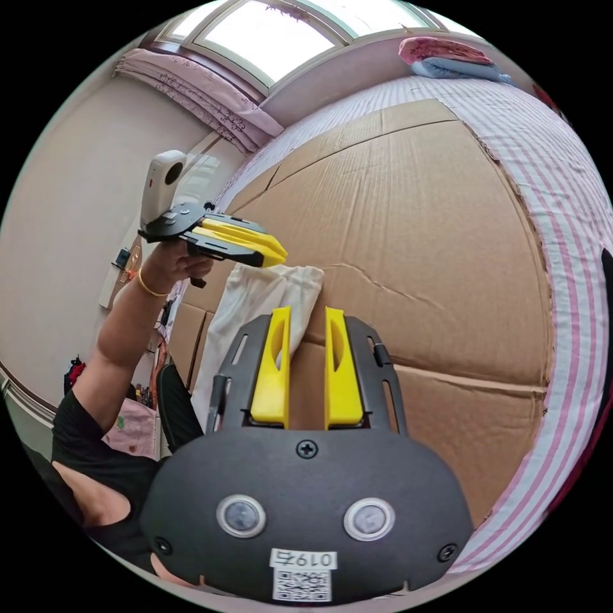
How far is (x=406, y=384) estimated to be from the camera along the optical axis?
0.832 ft

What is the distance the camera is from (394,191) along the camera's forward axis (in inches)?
15.52

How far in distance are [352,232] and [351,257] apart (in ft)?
0.27

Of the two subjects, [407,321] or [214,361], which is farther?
[214,361]

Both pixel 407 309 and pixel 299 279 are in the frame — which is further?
pixel 299 279

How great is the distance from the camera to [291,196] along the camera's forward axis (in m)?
0.79

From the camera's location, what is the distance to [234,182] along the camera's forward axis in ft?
7.89

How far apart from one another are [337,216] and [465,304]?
16.80 inches

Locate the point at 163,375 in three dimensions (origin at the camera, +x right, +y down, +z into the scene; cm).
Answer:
(-107.2, 48.0, 102.6)

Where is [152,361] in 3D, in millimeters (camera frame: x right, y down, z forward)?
(-2595, 839, 2279)

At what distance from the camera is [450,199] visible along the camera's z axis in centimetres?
28.1

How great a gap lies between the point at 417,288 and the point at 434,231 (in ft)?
0.45

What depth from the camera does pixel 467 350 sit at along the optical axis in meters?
0.21

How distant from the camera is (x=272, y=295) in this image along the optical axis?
478 millimetres

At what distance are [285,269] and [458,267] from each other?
0.43 m

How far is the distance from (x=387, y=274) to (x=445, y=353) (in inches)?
7.36

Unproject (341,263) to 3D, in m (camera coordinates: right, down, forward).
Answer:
(0.084, -0.118, 0.431)

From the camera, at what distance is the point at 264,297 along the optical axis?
49.3cm

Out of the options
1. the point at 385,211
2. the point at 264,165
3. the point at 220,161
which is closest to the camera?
the point at 385,211

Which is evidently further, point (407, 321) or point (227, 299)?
point (227, 299)

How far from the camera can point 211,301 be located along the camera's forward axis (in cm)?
94.8

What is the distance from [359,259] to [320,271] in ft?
0.32

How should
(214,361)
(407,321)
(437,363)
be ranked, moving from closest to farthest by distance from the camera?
1. (437,363)
2. (407,321)
3. (214,361)
